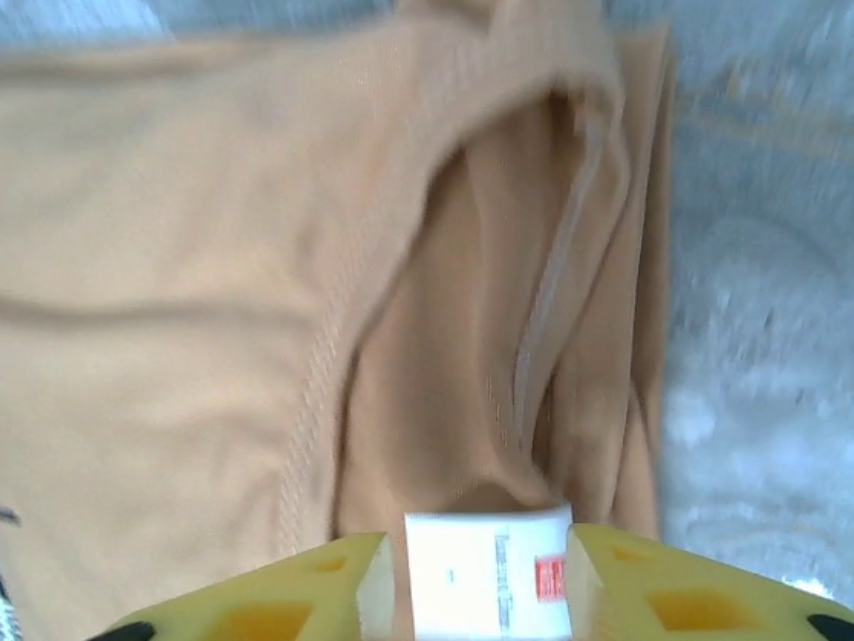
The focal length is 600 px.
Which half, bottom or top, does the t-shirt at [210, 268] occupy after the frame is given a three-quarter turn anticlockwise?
top

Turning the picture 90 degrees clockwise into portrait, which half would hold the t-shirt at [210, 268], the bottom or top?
top

